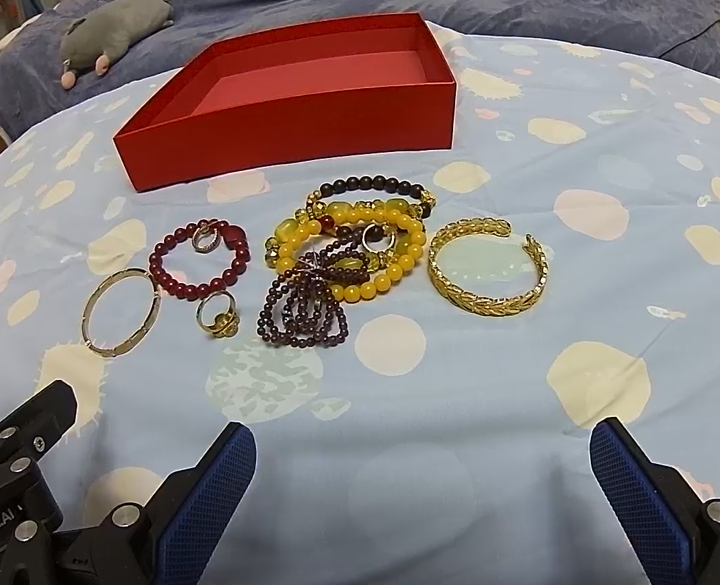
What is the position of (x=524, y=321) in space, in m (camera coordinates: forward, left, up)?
(0.172, -0.071, -0.012)

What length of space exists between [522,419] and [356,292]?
91mm

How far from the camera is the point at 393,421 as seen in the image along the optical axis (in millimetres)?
149

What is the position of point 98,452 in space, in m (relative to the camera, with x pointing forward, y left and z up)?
(0.152, 0.122, -0.069)

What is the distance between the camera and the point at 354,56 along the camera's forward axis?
0.424 metres

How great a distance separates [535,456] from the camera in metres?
0.132

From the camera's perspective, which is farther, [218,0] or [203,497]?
[218,0]

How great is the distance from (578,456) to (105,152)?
46.8 cm

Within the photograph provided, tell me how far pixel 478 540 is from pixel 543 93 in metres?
0.368

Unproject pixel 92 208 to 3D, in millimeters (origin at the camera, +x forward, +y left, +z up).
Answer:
(288, 223, 70)

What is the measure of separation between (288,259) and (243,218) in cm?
6.5

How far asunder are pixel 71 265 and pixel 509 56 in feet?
1.577

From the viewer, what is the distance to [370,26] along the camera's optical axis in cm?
39.9

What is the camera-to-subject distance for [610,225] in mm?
205

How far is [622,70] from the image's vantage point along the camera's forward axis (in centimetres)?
38.4

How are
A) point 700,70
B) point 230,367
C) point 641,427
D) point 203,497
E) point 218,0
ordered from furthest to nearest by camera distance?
point 218,0 → point 700,70 → point 230,367 → point 641,427 → point 203,497

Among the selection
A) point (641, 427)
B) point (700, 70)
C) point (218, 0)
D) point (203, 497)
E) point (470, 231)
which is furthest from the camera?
point (218, 0)

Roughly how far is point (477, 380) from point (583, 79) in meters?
0.379

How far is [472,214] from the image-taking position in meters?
0.220

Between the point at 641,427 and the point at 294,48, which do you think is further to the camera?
the point at 294,48

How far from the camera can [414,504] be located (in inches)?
5.04

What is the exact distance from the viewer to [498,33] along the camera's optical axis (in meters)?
0.801
